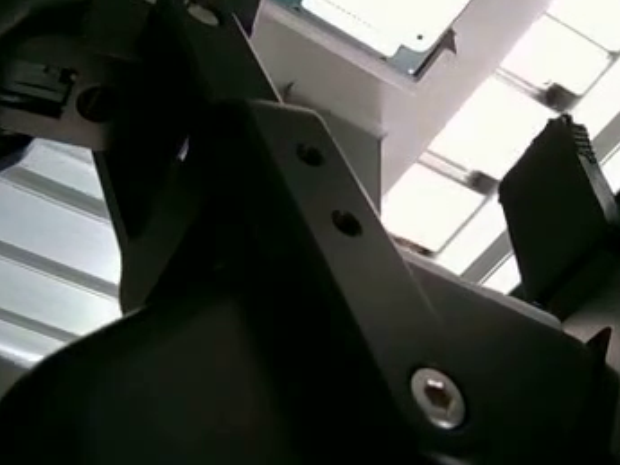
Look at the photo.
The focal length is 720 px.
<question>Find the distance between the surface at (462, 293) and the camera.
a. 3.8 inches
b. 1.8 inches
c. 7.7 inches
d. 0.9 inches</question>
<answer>a</answer>
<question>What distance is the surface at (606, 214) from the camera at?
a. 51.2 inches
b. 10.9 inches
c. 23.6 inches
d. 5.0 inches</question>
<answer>d</answer>
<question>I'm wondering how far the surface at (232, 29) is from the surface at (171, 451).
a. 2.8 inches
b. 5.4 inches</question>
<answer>a</answer>
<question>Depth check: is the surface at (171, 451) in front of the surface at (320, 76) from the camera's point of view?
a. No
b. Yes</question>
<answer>b</answer>
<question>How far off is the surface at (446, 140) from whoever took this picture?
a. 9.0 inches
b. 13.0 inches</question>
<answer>a</answer>
